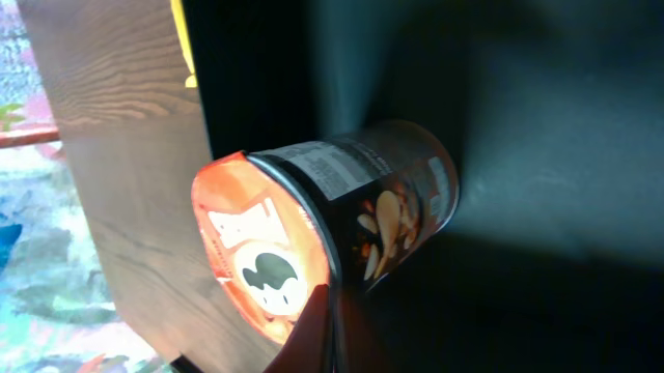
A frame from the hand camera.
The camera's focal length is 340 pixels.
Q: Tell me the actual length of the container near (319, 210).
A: That's around 11.7 centimeters.
